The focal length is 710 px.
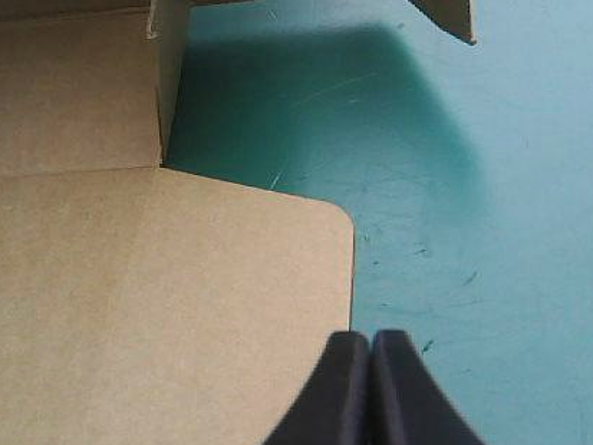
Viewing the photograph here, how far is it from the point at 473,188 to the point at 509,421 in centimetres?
10.0

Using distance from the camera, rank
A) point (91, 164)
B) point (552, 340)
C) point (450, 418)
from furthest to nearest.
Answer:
point (91, 164)
point (552, 340)
point (450, 418)

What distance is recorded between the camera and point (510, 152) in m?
0.304

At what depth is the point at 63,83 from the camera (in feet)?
1.181

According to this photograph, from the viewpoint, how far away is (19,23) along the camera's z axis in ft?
1.251

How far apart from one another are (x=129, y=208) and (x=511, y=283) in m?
0.164

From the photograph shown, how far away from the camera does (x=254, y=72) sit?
1.184 feet

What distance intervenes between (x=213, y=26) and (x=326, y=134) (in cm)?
10.5

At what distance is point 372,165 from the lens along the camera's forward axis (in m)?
0.314

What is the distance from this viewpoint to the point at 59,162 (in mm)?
334

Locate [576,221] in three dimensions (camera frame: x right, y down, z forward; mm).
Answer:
(114, 0, 281)

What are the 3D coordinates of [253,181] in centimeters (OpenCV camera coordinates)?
(-1.9, -1.8, 32.1)

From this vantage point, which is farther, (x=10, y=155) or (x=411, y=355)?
(x=10, y=155)

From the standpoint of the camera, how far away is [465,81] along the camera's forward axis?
0.331 m

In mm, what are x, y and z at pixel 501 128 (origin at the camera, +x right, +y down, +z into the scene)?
(92, -42, 312)

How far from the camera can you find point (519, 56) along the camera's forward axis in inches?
13.10

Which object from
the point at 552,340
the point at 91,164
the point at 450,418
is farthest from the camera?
the point at 91,164

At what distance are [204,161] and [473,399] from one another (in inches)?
6.40

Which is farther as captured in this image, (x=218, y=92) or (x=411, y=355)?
(x=218, y=92)

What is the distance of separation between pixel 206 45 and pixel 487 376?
0.749 feet

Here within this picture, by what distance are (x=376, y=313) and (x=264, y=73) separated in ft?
0.485

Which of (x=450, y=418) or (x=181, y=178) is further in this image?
(x=181, y=178)

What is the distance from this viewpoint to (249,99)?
35.1cm
